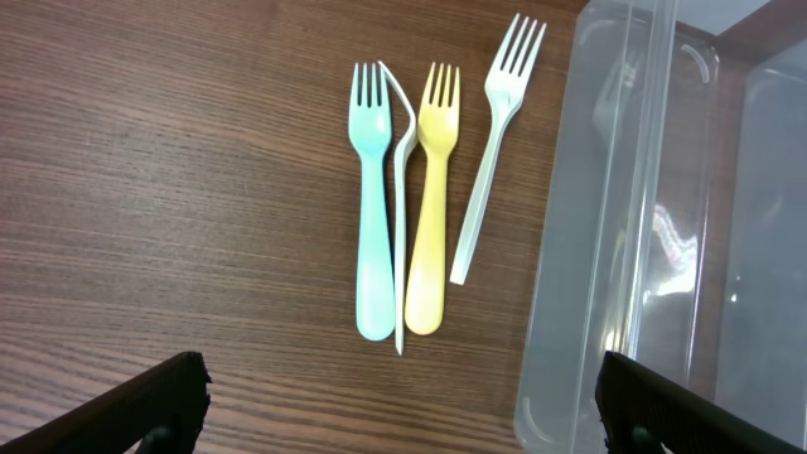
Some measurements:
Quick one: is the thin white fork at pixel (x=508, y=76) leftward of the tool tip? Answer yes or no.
no

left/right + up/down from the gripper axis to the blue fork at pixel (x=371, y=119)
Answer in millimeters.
left by 19, up by 24

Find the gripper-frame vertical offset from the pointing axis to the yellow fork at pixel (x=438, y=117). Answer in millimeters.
up by 23

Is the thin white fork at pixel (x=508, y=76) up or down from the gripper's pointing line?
up

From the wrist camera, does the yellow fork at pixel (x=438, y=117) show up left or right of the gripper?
right

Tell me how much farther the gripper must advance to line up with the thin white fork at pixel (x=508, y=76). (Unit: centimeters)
21

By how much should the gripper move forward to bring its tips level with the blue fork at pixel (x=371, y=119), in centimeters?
17

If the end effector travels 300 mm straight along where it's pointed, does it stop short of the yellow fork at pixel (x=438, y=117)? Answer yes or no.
no

